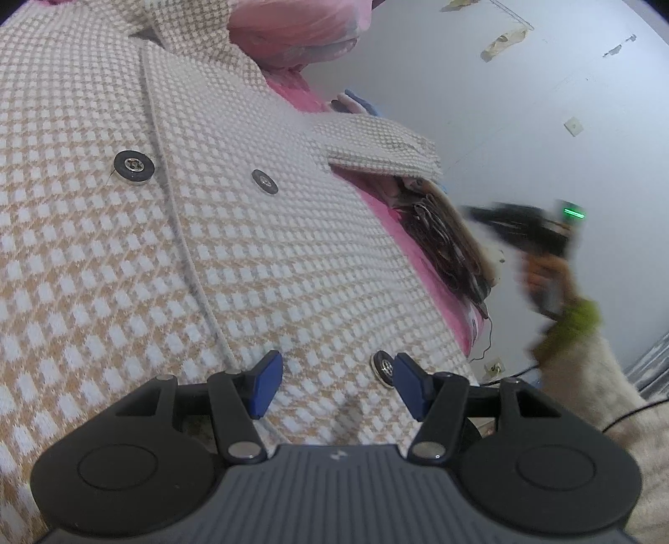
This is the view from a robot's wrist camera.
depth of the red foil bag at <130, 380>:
Can't see any red foil bag.
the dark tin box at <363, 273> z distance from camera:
Can't see any dark tin box.
Euclidean distance the checked coat at <201, 234> to the surface at <146, 341>:
3 in.
depth gap the surface at <578, 114> vs the surface at <114, 96>:
36 in.
the surface at <307, 210> z-depth:
10 in.
